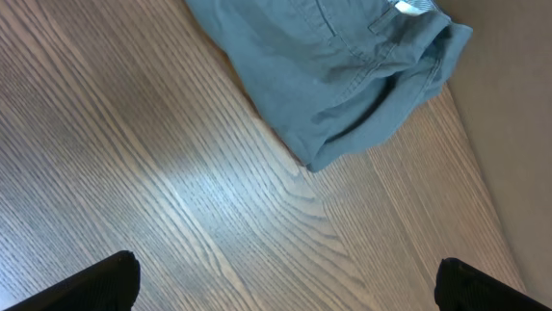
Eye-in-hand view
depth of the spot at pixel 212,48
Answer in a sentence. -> The z-distance from the camera to the spot at pixel 212,48 is 322 millimeters.
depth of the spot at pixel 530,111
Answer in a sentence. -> The z-distance from the camera to the spot at pixel 530,111 is 345 millimeters.
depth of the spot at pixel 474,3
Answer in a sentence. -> The z-distance from the camera to the spot at pixel 474,3 is 329 millimeters.
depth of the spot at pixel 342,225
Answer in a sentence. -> The z-distance from the camera to the spot at pixel 342,225 is 393 millimeters.
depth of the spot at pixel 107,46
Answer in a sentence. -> The z-distance from the camera to the spot at pixel 107,46 is 290 millimeters.
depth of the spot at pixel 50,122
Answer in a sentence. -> The z-distance from the camera to the spot at pixel 50,122 is 279 millimeters.
